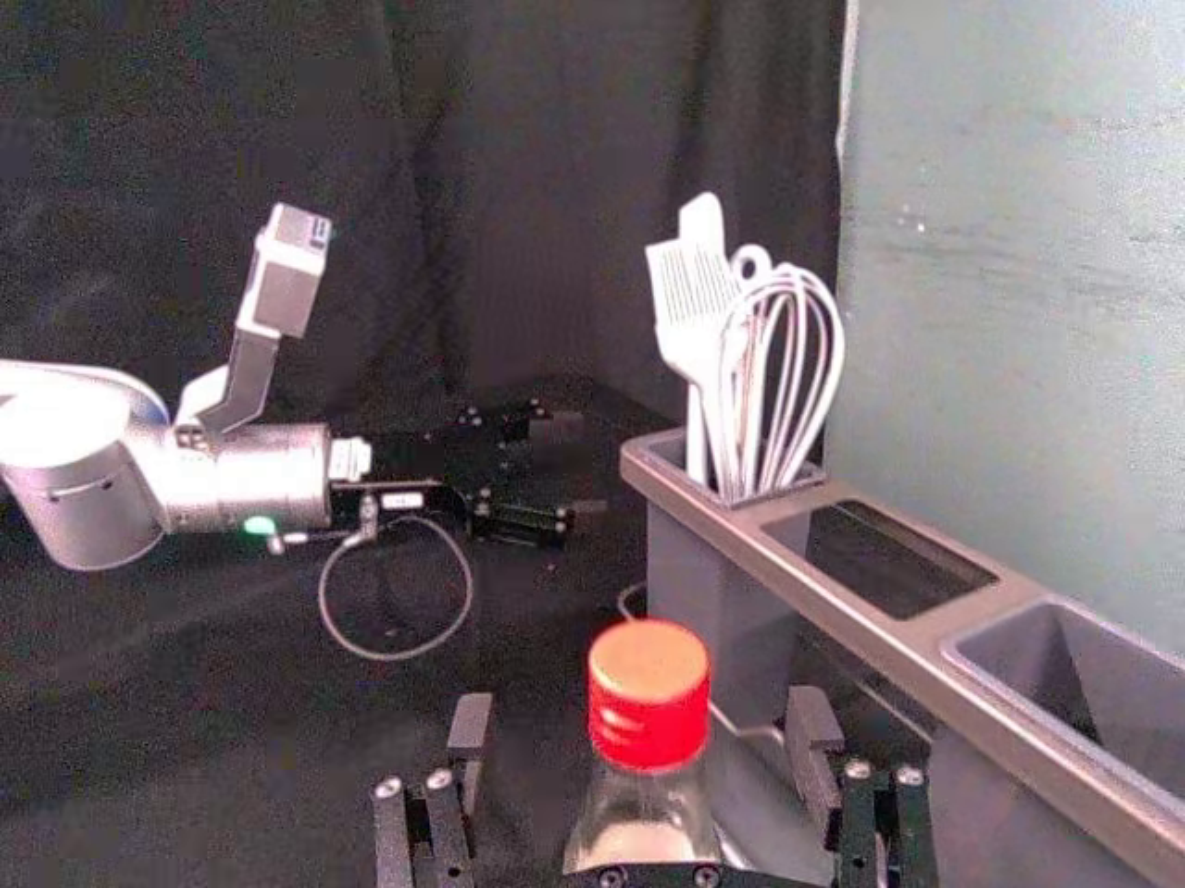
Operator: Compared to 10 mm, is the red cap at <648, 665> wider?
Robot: yes
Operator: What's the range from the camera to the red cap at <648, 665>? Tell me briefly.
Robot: The camera is separated from the red cap at <648, 665> by 6.8 in.
